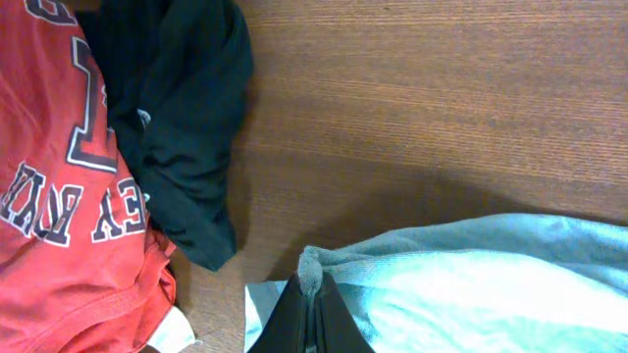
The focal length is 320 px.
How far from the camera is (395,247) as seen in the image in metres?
0.23

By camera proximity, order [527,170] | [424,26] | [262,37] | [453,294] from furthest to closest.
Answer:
1. [262,37]
2. [424,26]
3. [527,170]
4. [453,294]

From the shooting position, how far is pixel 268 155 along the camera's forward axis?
0.921ft

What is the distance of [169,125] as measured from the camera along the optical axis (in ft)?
0.85

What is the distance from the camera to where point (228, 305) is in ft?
0.90

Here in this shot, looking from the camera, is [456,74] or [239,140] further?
[239,140]

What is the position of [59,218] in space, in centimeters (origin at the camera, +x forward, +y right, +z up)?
(23.3, -18.9, -3.0)

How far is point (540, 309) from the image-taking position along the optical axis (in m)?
0.21

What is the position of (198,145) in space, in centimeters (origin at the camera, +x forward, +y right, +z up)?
(26.0, -9.5, 2.6)

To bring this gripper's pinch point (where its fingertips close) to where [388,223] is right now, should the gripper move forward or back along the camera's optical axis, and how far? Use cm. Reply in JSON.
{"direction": "forward", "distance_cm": 16.0}

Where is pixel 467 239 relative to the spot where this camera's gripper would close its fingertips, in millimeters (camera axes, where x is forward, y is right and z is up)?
(133, 111, -11)

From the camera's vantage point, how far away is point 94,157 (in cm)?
24.1

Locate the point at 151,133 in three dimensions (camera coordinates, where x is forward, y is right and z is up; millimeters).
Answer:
(264, -136, 36)

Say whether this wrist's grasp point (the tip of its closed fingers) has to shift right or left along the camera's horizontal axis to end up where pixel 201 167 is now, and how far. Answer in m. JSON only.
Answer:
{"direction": "left", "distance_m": 0.092}

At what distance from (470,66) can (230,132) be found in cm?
20.5

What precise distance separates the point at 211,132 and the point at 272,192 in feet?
0.23

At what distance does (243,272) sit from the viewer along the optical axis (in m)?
0.28

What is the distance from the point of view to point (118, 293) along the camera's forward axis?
238 mm

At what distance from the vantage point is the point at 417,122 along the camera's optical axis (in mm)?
258

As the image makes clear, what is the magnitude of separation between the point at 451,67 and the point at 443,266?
6.21 inches

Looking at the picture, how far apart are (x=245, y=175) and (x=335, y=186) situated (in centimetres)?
8.0

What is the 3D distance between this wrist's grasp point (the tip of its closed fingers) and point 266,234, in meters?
0.18

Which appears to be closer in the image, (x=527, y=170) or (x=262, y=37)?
(x=527, y=170)

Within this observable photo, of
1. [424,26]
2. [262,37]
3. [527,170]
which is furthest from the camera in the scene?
[262,37]

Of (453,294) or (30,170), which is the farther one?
(30,170)

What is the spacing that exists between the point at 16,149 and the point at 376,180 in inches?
11.47

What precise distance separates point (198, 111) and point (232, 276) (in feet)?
0.47
